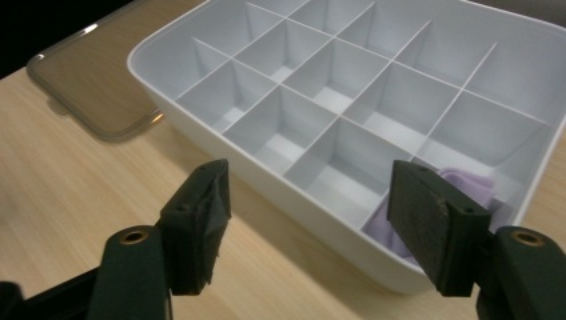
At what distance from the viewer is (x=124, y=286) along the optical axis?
0.166ft

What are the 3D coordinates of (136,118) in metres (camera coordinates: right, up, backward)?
(-0.160, 0.047, -0.318)

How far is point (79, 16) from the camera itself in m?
0.51

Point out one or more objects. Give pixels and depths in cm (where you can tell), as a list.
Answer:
- white divided tray [267, 180]
- brown translucent lid [92, 86]: 35.3 cm
- folded lilac cloth [470, 186]: 17.1 cm
- wooden table [67, 194]: 27.6 cm

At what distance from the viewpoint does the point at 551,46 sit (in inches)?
9.01

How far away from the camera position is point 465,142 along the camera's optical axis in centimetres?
25.7

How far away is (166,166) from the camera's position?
0.928 feet

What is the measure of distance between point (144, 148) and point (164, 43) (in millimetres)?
106

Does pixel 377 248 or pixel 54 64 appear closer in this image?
pixel 377 248

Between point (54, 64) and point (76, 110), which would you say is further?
point (54, 64)

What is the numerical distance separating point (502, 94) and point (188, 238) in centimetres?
32.6

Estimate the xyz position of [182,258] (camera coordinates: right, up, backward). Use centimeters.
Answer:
(-2.3, -2.2, -6.6)

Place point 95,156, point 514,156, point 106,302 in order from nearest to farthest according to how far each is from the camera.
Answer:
point 106,302 → point 514,156 → point 95,156

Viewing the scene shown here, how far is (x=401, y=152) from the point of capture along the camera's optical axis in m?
0.20

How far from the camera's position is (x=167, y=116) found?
0.917 ft

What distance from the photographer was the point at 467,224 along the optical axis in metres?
0.07

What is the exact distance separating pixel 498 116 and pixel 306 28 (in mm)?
187

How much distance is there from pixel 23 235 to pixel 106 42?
0.27m
